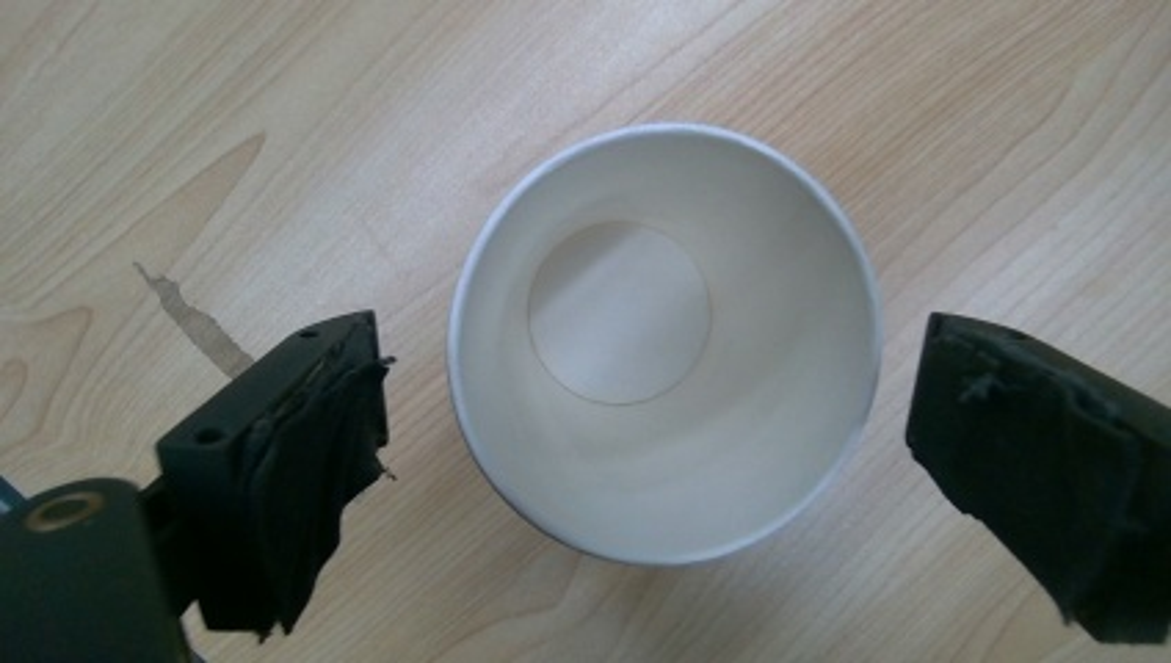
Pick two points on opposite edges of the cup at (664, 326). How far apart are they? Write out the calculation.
Real size: about 7.2 cm
Edges: (664, 125), (664, 562)
Size in the image = 562 - 125 = 437 px
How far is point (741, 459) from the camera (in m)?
0.121
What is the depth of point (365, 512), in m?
0.182
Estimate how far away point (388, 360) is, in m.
0.174
